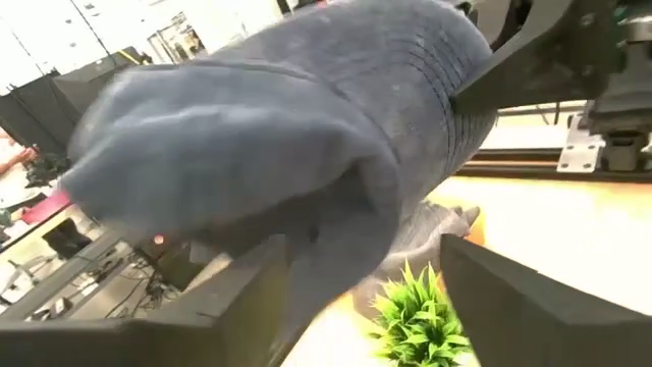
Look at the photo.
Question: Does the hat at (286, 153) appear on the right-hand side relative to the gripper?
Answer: no

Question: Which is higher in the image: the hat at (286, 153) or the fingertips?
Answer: In the image, the hat at (286, 153) appears higher than the fingertips.

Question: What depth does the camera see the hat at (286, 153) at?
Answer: Depth: 4.7 inches.

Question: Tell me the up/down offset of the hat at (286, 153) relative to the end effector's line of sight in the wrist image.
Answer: 1.0 inches up in the tool frame.

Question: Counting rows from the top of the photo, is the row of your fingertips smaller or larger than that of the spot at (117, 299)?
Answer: The row number is smaller for the fingertips.

